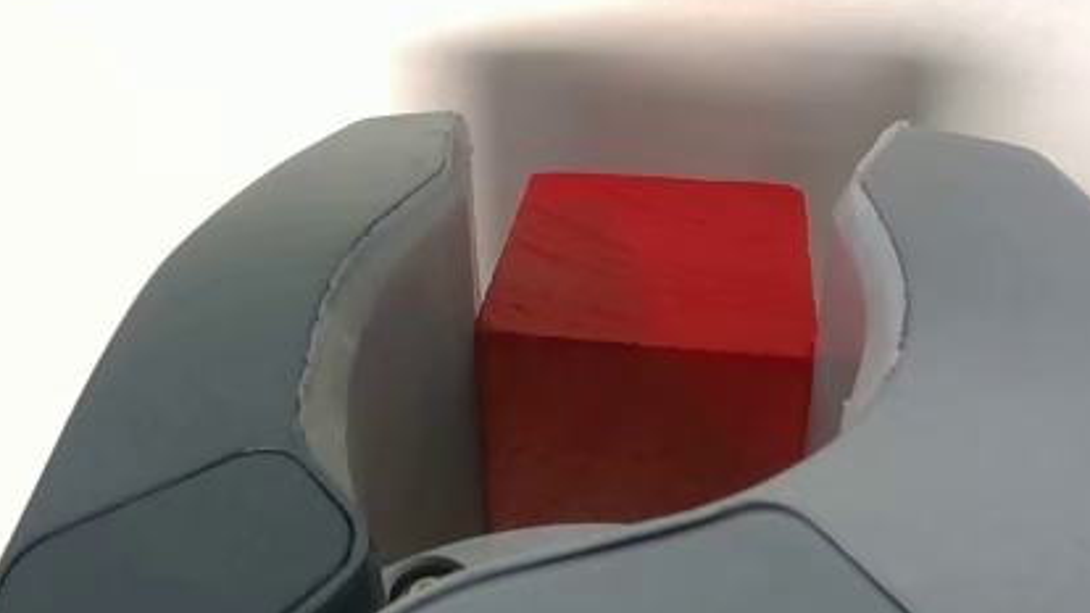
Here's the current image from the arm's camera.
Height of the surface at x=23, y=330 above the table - 0 centimetres.
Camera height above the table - 15 centimetres.
